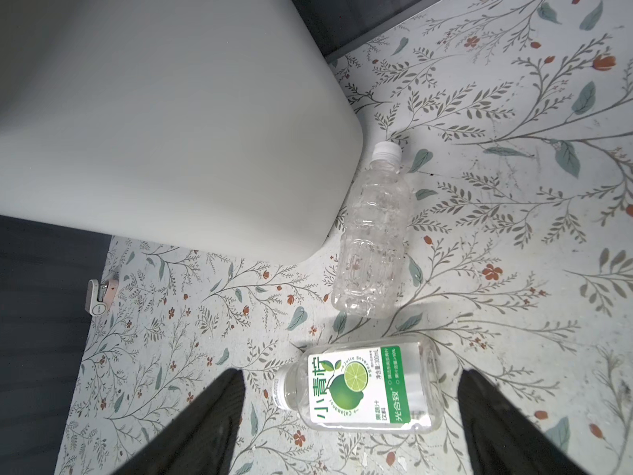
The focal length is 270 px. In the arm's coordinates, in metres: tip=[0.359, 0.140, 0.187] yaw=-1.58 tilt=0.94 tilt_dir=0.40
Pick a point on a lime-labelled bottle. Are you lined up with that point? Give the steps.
Lime-labelled bottle: at (366, 386)
Spot straight below the gripper: (441, 357)
Offset right in the image ≈ -0.056 m
Offset up in the image ≈ -0.021 m
Image right, in the arm's axes = (cos(yaw), sin(yaw)) = (cos(-1.58), sin(-1.58)) = (-0.009, -1.000)
Image up, in the arm's axes = (-sin(yaw), cos(yaw)) = (1.000, -0.009)
Move = offset right · image right + offset up · image up = -0.056 · (-0.009, -1.000) + (-0.021) · (1.000, -0.009) = (-0.020, 0.056) m
Target = tip + move = (0.359, 0.140) + (-0.020, 0.056) = (0.339, 0.196) m
Length of the move = √((-0.020)² + 0.056²) = 0.059 m
Lined up (within 0.02 m)? 0.059 ≥ 0.02, so no
